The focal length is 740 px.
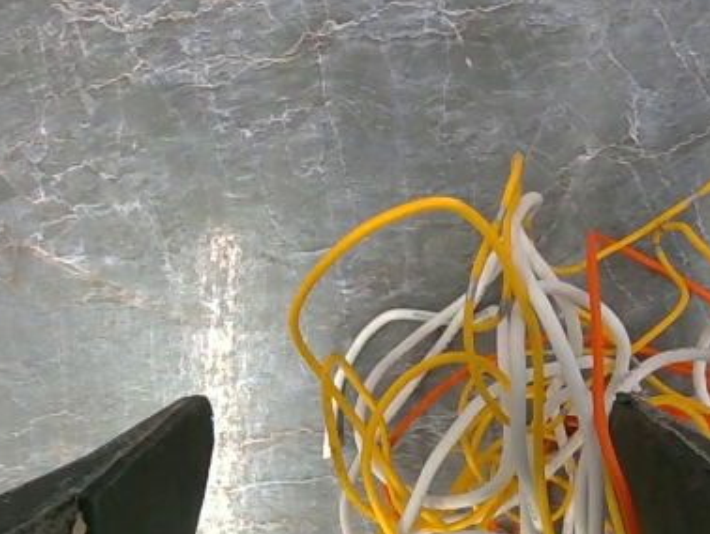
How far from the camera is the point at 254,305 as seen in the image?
199 millimetres

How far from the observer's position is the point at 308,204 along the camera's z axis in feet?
0.641

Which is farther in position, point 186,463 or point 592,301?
point 592,301

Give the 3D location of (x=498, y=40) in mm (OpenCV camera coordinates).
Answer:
(36, -56, 185)

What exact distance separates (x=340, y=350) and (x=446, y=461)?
4.0 centimetres

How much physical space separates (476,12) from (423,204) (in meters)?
0.049

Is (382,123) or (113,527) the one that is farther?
(382,123)

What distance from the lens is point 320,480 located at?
198 millimetres

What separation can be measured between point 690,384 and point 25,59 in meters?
0.194

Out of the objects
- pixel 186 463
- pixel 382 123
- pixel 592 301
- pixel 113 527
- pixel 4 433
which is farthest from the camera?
pixel 4 433

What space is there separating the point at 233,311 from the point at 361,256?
3.8 centimetres

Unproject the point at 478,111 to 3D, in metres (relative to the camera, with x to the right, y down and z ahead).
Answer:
(0.031, -0.039, 0.187)

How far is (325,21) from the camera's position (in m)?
0.193

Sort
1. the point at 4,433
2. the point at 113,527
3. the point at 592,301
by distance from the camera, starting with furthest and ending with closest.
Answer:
the point at 4,433 → the point at 592,301 → the point at 113,527

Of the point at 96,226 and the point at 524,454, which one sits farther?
the point at 96,226

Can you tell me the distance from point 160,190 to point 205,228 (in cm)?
1.6

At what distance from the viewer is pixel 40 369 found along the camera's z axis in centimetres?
21.1

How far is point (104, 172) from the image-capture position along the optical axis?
205 millimetres

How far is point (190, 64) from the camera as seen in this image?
0.200 meters

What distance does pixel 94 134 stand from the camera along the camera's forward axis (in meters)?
0.205

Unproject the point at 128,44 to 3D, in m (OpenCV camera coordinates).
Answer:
(-0.059, -0.058, 0.203)

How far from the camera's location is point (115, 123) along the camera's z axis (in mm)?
204

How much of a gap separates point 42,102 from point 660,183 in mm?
164
